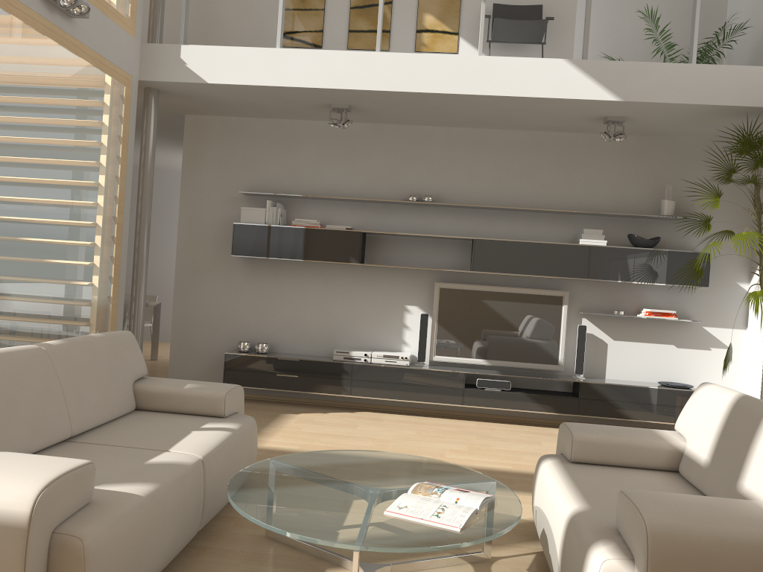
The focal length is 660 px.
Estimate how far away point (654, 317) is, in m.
5.902
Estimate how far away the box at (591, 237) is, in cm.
594.4
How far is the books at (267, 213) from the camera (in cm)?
620.9
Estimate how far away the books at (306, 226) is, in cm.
615.1
